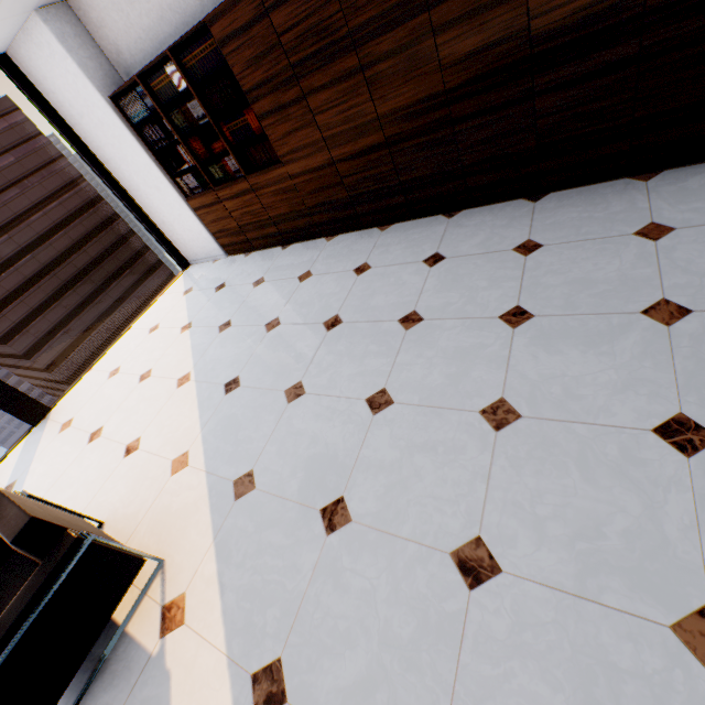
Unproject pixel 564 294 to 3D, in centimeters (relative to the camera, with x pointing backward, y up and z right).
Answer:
(-229, 37, 137)

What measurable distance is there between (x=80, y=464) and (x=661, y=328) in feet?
15.2

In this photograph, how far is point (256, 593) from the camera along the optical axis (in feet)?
6.06

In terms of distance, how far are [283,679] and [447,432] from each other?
4.49ft

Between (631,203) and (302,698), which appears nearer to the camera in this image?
(302,698)

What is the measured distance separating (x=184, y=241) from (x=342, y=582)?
5.43 m

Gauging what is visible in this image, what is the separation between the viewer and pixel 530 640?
1.31 meters

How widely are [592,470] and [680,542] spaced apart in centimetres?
35

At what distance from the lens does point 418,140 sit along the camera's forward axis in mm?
3121

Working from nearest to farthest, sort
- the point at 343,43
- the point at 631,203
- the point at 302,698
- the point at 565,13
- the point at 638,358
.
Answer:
the point at 302,698 → the point at 638,358 → the point at 565,13 → the point at 631,203 → the point at 343,43

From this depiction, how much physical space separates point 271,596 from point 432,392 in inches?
55.6

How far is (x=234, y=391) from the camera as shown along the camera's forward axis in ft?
10.1

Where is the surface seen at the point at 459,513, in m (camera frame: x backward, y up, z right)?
(-1.69, -0.77, 0.51)

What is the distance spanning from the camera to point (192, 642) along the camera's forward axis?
181 cm

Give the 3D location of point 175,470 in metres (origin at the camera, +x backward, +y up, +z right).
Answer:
(-2.73, -0.92, -1.37)

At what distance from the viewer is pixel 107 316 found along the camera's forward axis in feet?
180

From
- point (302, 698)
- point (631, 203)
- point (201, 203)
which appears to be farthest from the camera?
point (201, 203)

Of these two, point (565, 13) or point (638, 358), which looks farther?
point (565, 13)

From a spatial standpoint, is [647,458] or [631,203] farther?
[631,203]

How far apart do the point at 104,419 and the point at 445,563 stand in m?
3.73

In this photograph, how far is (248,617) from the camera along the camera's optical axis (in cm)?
178

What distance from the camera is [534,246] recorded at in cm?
271

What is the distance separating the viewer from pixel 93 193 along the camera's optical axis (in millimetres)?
52906
